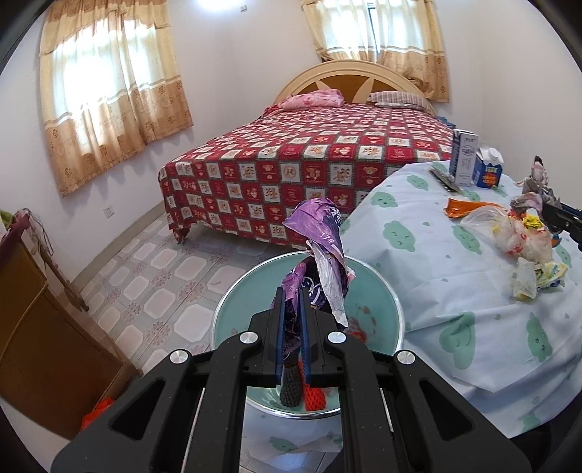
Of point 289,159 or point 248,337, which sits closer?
point 248,337

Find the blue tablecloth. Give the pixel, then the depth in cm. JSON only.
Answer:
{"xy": [418, 255], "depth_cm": 26.1}

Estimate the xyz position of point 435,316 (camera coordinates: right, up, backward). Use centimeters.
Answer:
(15.3, -8.2, -19.3)

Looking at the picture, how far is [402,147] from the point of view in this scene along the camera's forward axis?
0.65 meters

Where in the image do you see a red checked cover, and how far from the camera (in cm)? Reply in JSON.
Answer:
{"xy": [309, 160], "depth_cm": 75.3}

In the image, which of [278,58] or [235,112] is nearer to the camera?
[278,58]

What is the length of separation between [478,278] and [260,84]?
3123mm

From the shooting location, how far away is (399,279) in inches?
9.96

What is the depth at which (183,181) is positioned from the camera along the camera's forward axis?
110.7 centimetres

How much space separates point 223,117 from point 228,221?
206.6cm

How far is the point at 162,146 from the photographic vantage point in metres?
1.83

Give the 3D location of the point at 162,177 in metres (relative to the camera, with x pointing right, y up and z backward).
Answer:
(-0.781, 0.376, -1.163)

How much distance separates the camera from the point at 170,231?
1677 mm

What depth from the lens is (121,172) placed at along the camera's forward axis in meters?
1.49

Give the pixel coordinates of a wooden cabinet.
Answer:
(33, 309)

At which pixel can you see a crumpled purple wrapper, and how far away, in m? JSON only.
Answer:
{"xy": [320, 233], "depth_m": 0.168}

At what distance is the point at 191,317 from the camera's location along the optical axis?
0.98 m

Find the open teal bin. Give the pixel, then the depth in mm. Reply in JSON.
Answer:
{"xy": [378, 287], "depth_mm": 265}

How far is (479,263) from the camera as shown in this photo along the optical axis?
23.1 centimetres

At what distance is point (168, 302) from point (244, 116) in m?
2.73

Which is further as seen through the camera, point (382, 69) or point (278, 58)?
point (278, 58)

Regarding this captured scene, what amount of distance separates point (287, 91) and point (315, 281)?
2890mm
